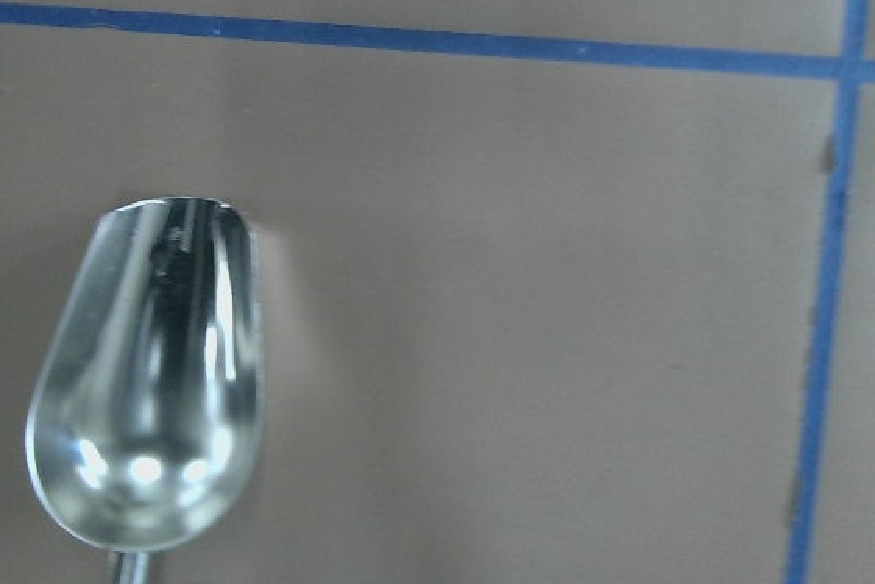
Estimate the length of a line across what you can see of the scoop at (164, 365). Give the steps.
True span ≈ 15.5 cm
Endpoints: (104, 547), (219, 202)
Span in pixels = √((219 − 104)² + (547 − 202)²) = 364 px
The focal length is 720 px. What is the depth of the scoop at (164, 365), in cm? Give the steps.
Depth = focal length × true span / span in pixels = 720 × 15.5 / 364 = 30.7 cm
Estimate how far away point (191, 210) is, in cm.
32.8
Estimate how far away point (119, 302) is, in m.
0.316
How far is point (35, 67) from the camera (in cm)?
34.7
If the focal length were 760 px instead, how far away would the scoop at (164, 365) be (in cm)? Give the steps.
Depth = focal length × true span / span in pixels = 760 × 15.5 / 364 = 32.4 cm
